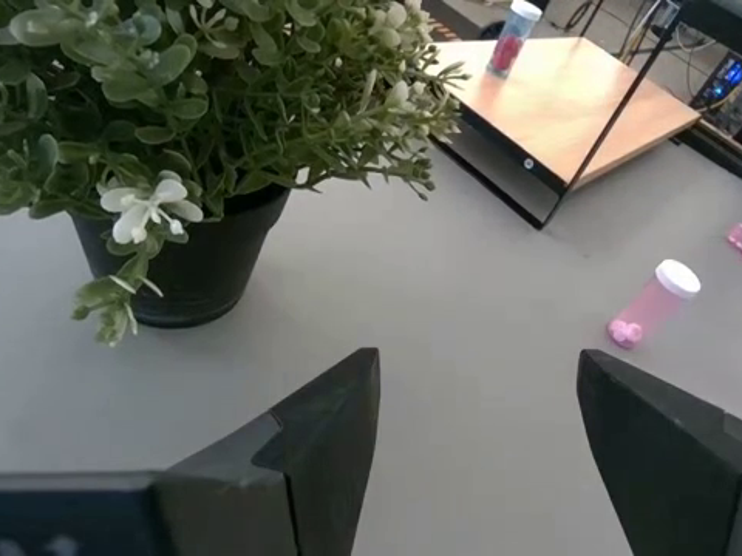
Operator: How far is the pink bottle near (x=673, y=286) in front of your fingers, counting only the direction they point?
A) 9 centimeters B) 18 centimeters
Robot: B
Operator: Tell me the sideways offset of the pink bottle near (x=673, y=286) relative to the end effector.
A) 13 centimeters right B) 13 centimeters left
Robot: A
